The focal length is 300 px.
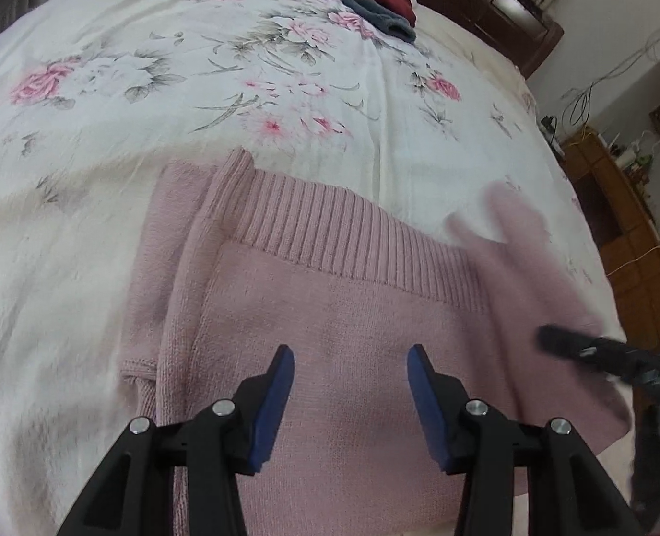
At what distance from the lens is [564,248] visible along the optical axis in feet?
1.35

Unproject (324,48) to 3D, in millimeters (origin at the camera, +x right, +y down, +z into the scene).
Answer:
(-17, -366, 391)

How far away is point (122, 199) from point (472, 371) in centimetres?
30.0

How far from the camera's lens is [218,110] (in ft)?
0.79

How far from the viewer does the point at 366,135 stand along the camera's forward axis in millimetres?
324

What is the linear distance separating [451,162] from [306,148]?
0.23 meters

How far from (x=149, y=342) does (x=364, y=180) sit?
240 mm

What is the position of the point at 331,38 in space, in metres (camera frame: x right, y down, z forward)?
(-0.007, -0.419, 0.416)

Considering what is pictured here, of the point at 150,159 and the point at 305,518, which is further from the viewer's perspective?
the point at 150,159

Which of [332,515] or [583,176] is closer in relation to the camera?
[332,515]

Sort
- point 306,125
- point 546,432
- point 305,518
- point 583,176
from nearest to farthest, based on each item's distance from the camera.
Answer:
point 546,432 → point 305,518 → point 306,125 → point 583,176

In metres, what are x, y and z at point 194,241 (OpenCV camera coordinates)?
(-0.090, -0.018, 0.179)

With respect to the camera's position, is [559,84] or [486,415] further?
[559,84]

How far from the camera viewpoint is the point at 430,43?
677 mm

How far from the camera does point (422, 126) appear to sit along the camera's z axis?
404mm

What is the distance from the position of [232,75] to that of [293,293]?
10.46 inches

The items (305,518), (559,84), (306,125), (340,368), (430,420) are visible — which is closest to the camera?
(430,420)

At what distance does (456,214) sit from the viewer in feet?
1.07

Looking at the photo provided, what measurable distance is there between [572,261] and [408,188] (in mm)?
381

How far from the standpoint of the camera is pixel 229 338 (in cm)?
16.4

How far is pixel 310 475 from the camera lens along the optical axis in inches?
5.70

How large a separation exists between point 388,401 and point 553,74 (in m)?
2.06

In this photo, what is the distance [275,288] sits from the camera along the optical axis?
192mm
